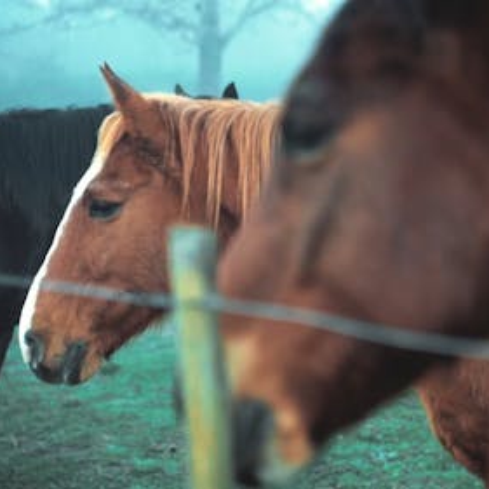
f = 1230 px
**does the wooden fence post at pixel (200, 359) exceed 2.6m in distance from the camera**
nope

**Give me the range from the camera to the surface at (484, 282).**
Roughly 1.52m.

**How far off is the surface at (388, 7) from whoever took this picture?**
1.53m, roughly.

